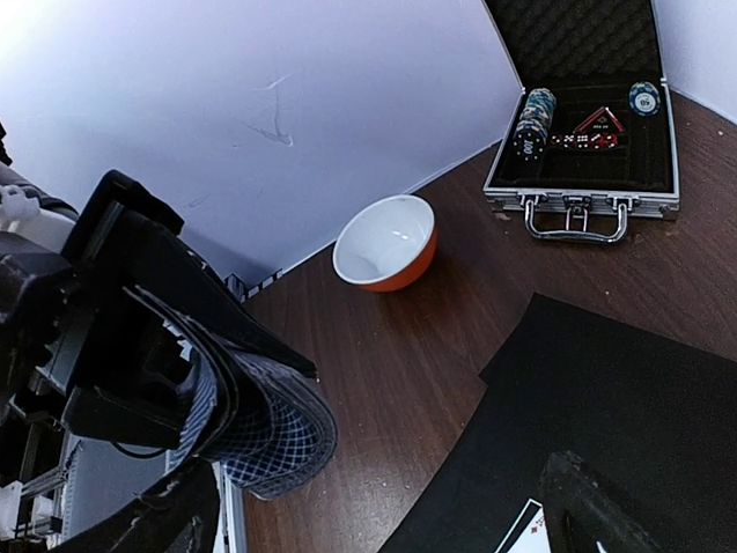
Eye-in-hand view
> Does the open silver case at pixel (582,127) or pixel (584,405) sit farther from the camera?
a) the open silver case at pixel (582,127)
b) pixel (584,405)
a
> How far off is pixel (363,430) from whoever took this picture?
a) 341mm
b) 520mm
a
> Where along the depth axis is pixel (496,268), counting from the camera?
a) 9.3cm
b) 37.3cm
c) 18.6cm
b
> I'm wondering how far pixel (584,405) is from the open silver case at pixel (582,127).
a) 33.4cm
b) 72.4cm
a
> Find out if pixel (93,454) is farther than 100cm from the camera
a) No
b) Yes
a
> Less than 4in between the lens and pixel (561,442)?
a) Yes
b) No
b
